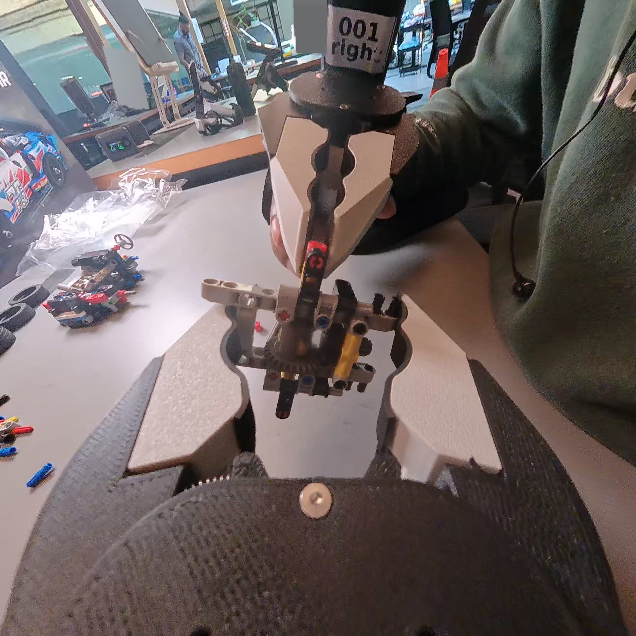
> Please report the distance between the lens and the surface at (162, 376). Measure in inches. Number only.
3.2
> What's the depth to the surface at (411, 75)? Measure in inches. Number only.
152.7
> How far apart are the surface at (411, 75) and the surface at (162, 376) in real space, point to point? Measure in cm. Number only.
538.0
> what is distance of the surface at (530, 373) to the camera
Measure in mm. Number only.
168
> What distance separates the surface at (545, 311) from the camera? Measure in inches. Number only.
6.2
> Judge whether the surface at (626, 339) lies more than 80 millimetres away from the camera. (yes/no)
yes
